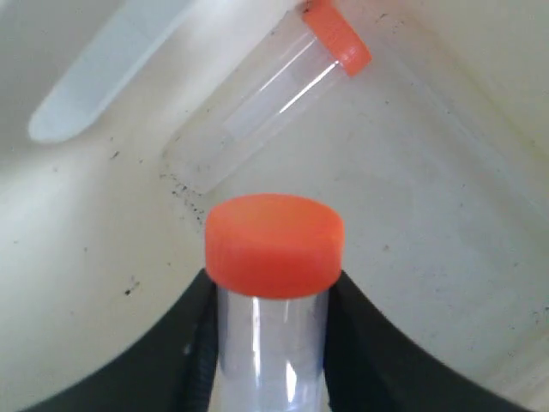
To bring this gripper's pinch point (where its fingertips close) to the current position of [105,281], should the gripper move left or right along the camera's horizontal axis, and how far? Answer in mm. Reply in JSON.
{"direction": "left", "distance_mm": 61}

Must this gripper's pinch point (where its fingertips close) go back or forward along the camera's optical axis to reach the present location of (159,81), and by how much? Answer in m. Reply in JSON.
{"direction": "forward", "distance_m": 0.033}

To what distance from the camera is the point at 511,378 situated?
0.207 m

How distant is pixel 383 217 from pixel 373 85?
6.2 centimetres

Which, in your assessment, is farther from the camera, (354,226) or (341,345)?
(354,226)

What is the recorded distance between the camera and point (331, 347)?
7.9cm

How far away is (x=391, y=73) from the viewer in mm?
192

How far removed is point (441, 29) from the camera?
0.609 ft

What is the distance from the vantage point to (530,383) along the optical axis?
206mm

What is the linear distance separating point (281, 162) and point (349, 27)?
0.068m

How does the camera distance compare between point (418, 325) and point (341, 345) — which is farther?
point (418, 325)

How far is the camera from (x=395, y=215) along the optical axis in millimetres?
203

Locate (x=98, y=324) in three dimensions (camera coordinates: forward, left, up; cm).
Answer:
(14.7, 6.0, -4.7)

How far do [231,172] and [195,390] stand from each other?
15.2 centimetres

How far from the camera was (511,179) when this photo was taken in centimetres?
19.3

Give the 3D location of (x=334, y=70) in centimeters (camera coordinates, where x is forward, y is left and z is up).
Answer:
(19.5, -2.8, 5.4)

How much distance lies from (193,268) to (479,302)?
0.139m

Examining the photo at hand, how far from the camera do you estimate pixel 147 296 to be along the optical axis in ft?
0.562

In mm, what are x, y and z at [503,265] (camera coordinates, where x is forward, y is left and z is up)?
(199, -107, -37)

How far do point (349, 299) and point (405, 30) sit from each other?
0.457ft

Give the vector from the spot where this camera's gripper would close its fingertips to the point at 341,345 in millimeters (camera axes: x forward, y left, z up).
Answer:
(-34, -15, 0)

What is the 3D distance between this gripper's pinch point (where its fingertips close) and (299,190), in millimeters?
93

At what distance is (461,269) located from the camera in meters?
0.202

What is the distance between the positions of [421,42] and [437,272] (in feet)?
0.351

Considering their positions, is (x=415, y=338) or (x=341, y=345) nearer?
(x=341, y=345)
